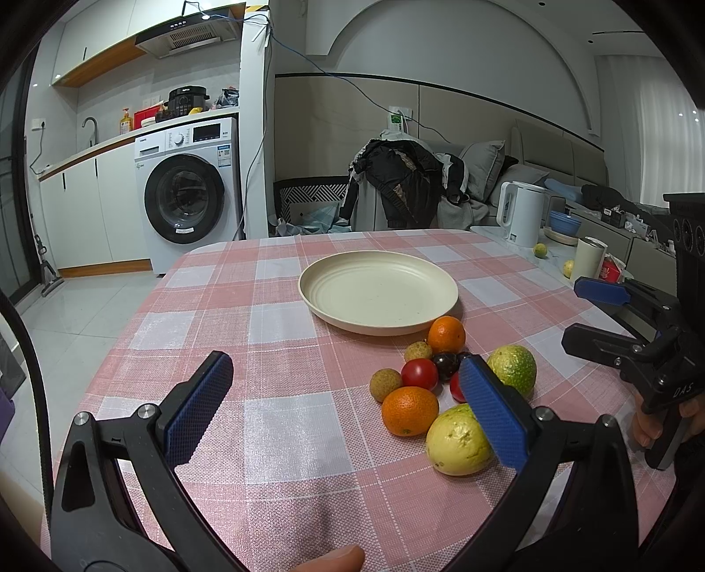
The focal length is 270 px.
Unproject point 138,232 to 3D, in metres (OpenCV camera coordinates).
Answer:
(-1.763, -0.371, 1.792)

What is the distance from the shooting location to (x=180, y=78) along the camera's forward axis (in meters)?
1.797

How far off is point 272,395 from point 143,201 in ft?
7.030

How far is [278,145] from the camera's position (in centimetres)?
246.5

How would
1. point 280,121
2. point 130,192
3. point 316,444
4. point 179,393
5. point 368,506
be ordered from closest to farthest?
point 179,393
point 368,506
point 316,444
point 130,192
point 280,121

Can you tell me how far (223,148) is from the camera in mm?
1552

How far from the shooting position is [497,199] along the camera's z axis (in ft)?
5.872

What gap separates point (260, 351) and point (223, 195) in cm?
165.6

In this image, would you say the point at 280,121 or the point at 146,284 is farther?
the point at 280,121

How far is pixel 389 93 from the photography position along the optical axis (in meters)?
2.214

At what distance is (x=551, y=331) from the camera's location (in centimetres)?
33.1

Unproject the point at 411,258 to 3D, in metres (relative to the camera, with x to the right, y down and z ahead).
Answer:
(0.124, -0.032, 0.498)

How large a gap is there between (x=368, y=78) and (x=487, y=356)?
108.41 inches

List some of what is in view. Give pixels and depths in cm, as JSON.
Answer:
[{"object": "plate", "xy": [378, 291], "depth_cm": 43.1}, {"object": "tabletop", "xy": [282, 317], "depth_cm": 37.0}, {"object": "washing machine", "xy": [187, 194], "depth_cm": 167.6}]

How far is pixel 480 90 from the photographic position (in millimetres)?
2163

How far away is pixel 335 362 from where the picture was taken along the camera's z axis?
0.296 meters

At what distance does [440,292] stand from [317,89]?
260.7 cm

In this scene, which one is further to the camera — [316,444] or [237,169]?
[237,169]
